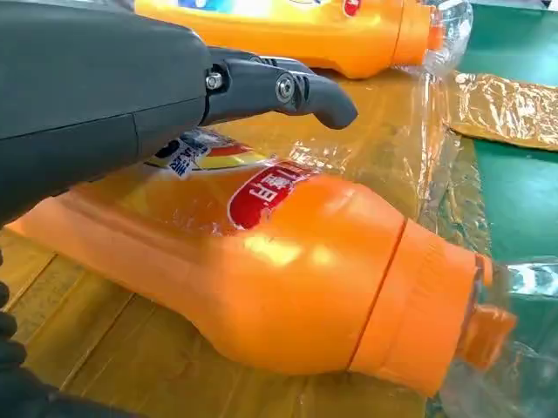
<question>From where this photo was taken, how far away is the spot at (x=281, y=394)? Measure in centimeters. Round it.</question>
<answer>13 cm</answer>
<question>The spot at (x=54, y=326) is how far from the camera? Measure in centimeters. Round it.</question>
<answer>14 cm</answer>
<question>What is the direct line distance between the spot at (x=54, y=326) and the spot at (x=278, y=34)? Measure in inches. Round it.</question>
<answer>10 in</answer>
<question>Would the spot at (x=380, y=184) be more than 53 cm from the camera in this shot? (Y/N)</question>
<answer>N</answer>
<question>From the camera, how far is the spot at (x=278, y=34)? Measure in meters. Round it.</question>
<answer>0.31 m</answer>
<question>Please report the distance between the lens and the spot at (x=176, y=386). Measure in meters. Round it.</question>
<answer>0.13 m</answer>
